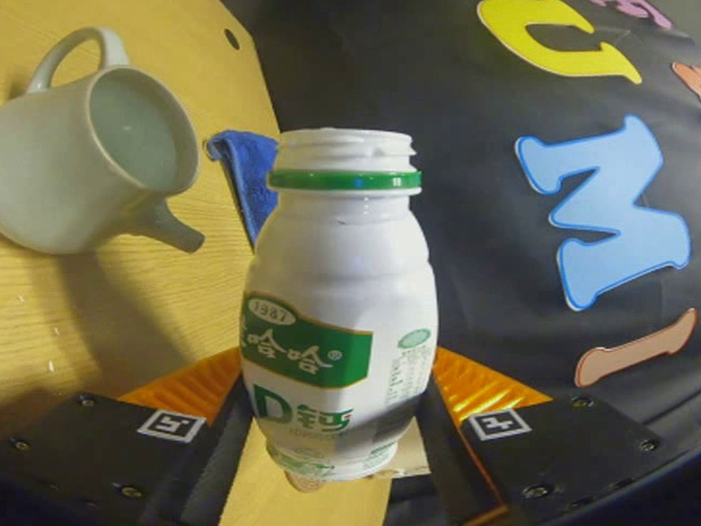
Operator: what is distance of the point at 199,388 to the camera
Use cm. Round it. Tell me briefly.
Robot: The depth is 10 cm.
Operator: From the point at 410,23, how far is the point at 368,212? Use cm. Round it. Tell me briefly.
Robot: About 61 cm, straight-line.
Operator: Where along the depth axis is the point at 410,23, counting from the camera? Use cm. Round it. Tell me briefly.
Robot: Estimated at 44 cm.
